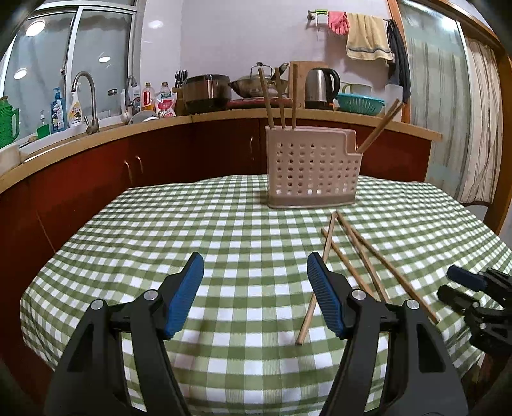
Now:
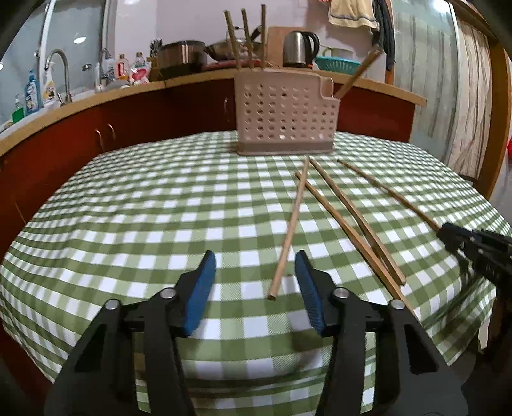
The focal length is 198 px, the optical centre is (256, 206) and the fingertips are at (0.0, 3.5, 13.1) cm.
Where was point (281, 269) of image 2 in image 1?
[308, 322]
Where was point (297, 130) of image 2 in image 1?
[323, 186]
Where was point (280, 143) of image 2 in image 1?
[307, 197]
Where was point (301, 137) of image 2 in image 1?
[326, 192]
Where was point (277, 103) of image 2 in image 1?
[306, 161]
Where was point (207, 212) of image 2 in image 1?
[245, 269]
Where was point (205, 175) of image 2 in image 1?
[240, 229]
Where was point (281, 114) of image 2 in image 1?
[309, 171]
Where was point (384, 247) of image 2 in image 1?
[391, 301]
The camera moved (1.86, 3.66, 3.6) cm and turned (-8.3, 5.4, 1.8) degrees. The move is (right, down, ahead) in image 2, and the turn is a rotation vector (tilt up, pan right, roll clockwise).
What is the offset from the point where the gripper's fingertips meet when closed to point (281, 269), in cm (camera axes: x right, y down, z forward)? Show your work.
Match in image 1: (308, 322)
Lens distortion: too large to triangulate
Depth by eye ≈ 14.2 cm
Right of the camera ≈ 1.9 cm
Down from the camera ≈ 4.7 cm
From the fingertips = (right, down, depth) − fingertips = (1.9, 4.7, 14.2) − (0.0, 3.5, 13.1) = (1.9, 1.2, 1.1) cm
Between the fingers? maybe
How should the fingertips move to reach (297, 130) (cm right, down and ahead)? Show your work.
Match in image 1: (323, 186)
Lens distortion: too large to triangulate
Depth by eye ≈ 31.3 cm
Right of the camera ≈ 7.0 cm
Down from the camera ≈ -12.9 cm
From the fingertips = (right, down, depth) − fingertips = (7.0, -12.9, 31.3) − (0.0, 3.5, 13.1) = (7.0, -16.4, 18.2) cm
Between the fingers? no
